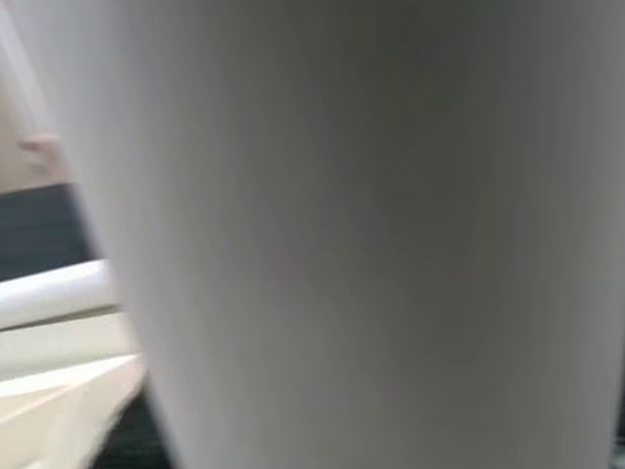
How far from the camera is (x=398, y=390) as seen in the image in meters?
0.056

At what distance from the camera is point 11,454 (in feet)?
0.923

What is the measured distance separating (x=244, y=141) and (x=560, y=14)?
27mm

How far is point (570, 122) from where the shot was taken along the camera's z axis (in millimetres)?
47

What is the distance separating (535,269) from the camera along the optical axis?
5.1cm

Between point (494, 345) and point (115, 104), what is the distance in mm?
41

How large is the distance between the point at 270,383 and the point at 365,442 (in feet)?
0.040

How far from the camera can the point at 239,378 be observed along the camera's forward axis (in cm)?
5.7

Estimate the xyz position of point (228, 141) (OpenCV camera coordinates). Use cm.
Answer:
(-0.7, -0.8, 4.7)

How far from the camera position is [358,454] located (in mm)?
60

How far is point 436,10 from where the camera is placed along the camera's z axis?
0.043m

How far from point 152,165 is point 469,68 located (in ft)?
0.090

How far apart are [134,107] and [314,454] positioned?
0.040 metres

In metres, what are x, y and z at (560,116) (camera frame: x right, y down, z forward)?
(0.021, -0.010, 0.047)

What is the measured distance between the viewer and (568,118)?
47 mm

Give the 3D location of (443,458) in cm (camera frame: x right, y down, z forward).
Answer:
(1.4, 2.4, 6.0)

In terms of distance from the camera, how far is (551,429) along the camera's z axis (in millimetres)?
60
